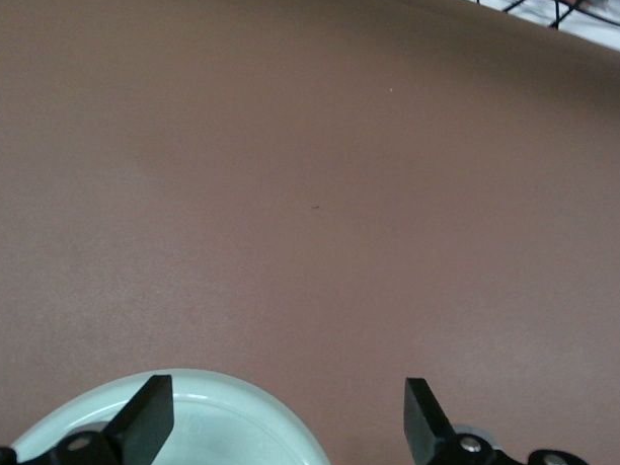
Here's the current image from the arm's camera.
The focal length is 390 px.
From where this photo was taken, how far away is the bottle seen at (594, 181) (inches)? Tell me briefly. I don't see a bottle.
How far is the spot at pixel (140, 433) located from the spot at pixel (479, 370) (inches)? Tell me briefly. Approximately 8.0 in.
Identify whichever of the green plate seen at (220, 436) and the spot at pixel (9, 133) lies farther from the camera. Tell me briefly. The spot at pixel (9, 133) is further away.
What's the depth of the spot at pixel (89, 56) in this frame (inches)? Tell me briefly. Roughly 11.2 in.
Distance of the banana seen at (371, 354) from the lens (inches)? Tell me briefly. There isn't a banana in this view.
